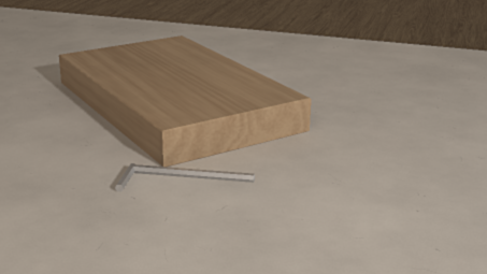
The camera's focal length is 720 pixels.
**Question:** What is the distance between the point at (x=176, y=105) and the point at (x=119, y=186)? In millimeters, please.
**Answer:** 90 millimeters.

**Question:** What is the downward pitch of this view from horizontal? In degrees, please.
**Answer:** 23 degrees.

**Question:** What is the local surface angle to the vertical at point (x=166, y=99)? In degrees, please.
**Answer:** 90 degrees.

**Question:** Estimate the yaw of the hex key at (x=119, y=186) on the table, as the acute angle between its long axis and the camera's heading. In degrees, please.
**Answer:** 82 degrees.

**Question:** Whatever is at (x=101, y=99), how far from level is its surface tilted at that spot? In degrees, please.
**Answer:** 90 degrees.

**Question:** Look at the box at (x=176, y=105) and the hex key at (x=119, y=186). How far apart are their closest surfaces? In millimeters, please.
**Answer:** 6 millimeters.

